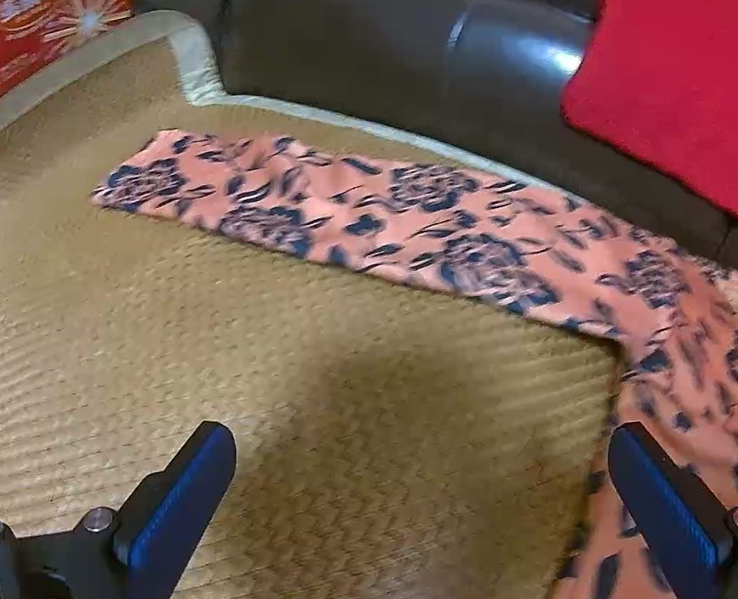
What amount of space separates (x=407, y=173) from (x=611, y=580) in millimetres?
298

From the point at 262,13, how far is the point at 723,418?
2.026 ft

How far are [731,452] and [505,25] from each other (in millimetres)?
427

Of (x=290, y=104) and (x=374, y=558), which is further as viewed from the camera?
(x=290, y=104)

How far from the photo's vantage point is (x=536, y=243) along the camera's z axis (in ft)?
0.889

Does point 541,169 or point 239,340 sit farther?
point 541,169

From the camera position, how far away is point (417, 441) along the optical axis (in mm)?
192

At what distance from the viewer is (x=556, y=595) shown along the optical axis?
0.481 ft

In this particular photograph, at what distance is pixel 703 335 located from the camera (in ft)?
0.815

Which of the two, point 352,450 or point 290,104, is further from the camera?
point 290,104

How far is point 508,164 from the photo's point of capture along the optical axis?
0.423 m

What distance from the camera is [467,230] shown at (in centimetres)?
27.3

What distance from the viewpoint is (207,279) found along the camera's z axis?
0.799 ft

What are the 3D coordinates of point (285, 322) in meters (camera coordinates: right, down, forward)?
(-0.044, 0.012, 0.228)

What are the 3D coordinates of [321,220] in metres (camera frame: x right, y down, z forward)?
(-0.031, -0.050, 0.278)

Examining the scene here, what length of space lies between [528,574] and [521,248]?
0.190 metres

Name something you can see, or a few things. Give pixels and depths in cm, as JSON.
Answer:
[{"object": "floral garment", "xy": [393, 222], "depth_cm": 28.0}]

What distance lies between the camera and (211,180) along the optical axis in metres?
0.303
